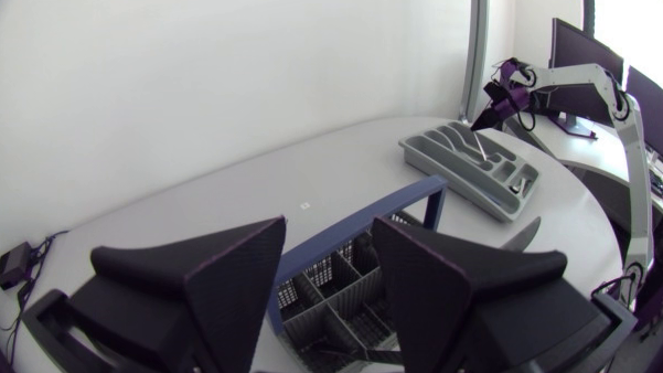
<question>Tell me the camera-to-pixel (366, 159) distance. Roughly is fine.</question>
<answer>673 mm.</answer>
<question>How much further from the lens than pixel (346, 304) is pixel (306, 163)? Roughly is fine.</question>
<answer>391 mm.</answer>
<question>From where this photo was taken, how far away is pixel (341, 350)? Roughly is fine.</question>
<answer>239 mm.</answer>
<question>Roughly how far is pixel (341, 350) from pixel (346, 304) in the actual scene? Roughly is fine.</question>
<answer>58 mm.</answer>
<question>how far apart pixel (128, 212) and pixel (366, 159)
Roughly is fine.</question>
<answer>675 mm.</answer>
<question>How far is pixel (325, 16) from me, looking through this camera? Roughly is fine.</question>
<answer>605 mm.</answer>
